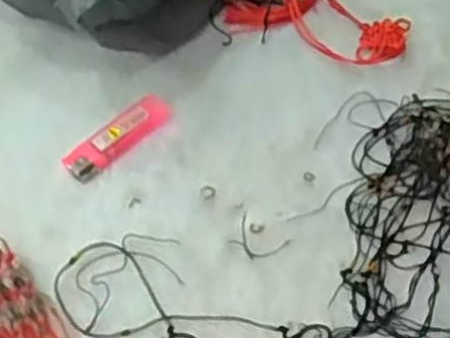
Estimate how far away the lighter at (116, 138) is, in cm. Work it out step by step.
Edges: (68, 174), (165, 102)
Physical span: about 8.2 cm
Apparent span = sqrt((165 - 68)^2 + (174 - 102)^2) = 121 px
Focal length: about 780 px
Depth = focal length * physical span / apparent span = 780 * 8.2 / 121 = 52.9 cm
